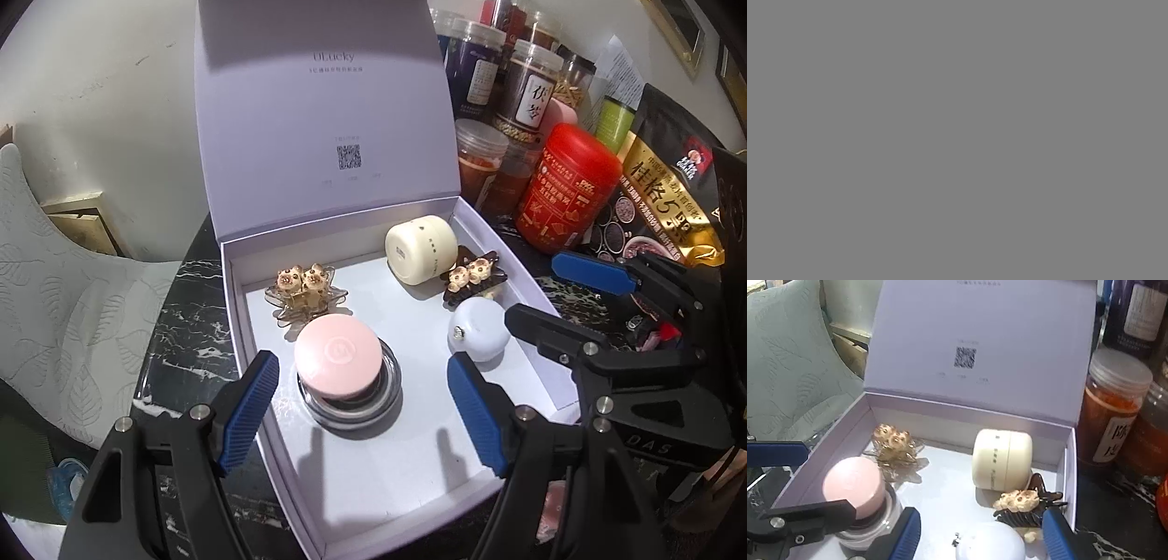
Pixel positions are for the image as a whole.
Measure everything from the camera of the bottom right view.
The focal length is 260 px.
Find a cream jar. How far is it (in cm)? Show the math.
Pixel: (1003, 458)
Edges: (999, 492), (1004, 430)
Apparent span = √((1004 − 999)² + (492 − 430)²) = 62 px
Actual span ≈ 5.2 cm
Distance = focal length × actual span / apparent span = 260 × 5.2 / 62 = 21.8 cm
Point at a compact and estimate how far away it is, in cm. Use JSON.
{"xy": [990, 554], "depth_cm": 16.3}
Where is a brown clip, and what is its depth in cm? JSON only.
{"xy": [1027, 502], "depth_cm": 17.5}
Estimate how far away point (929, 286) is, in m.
0.223
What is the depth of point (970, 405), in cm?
23.9
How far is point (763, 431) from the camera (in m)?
0.576
